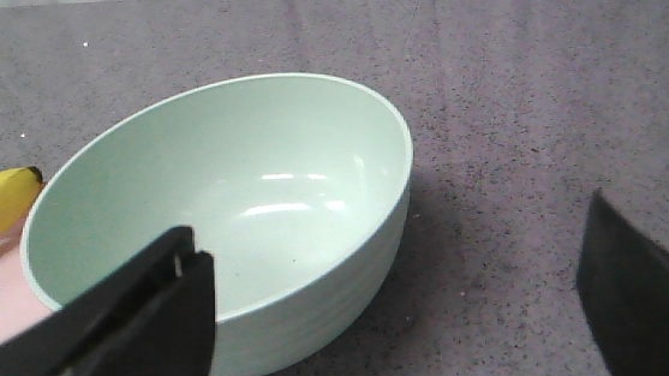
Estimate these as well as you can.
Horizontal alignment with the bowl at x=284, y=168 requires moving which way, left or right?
left
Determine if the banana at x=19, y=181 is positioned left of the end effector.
yes
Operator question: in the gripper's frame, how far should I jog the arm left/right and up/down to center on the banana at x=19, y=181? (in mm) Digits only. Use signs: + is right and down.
(-263, 133)
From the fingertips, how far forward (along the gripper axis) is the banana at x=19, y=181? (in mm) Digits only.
279
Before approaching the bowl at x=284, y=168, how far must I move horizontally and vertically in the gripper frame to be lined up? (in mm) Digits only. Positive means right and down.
(-72, 117)
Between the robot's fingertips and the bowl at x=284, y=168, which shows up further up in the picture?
the bowl at x=284, y=168
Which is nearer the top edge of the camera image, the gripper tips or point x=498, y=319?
the gripper tips
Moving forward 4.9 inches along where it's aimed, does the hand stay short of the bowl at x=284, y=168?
yes
